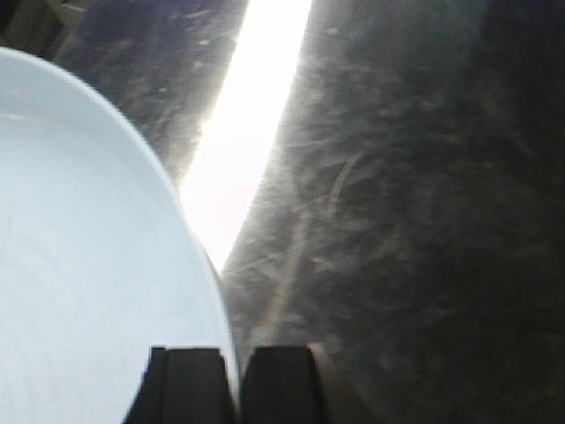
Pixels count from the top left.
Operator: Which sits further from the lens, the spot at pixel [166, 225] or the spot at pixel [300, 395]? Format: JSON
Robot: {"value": "spot at pixel [166, 225]"}
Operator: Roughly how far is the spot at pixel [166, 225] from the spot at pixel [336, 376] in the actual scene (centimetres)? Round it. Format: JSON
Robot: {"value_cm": 6}
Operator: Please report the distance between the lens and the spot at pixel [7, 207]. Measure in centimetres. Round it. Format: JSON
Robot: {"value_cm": 14}
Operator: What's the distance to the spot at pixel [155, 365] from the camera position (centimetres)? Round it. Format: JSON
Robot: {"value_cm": 10}
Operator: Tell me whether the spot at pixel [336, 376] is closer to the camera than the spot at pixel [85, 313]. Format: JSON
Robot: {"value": true}
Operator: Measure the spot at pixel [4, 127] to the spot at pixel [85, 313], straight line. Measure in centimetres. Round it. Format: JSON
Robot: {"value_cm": 5}
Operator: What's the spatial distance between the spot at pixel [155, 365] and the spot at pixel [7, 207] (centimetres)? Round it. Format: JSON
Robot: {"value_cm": 6}
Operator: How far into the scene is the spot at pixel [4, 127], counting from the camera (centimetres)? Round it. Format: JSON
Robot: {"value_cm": 15}
